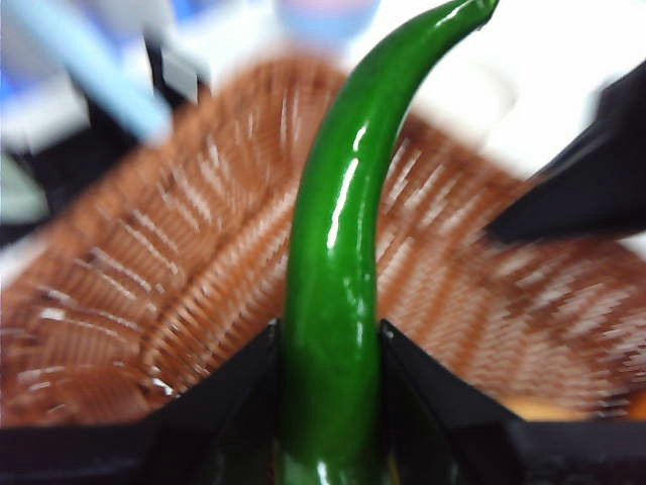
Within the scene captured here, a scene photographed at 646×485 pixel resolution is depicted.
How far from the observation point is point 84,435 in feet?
0.18

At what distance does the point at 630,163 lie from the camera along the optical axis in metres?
0.16

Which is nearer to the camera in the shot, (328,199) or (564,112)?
(328,199)

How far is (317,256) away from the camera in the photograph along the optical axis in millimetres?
113

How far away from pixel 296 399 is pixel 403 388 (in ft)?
0.09

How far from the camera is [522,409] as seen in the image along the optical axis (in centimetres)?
25.2

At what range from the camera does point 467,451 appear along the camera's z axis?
0.232ft

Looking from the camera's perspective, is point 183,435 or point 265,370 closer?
point 183,435

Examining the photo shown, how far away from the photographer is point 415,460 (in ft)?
0.32

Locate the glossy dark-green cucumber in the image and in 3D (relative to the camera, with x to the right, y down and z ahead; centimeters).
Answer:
(333, 274), at (0.1, 0.8, 11.1)

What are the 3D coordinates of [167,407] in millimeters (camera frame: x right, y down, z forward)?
(-30, 30, 85)

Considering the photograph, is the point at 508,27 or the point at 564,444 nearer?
the point at 564,444

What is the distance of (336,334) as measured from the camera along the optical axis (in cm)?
10.9

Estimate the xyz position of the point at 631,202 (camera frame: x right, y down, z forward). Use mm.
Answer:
(101, -14, 155)

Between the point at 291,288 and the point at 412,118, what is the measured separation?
0.586 ft

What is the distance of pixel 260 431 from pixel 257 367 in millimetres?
16

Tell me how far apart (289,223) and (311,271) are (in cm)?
18.3

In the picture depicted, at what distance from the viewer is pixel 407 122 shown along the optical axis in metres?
0.27
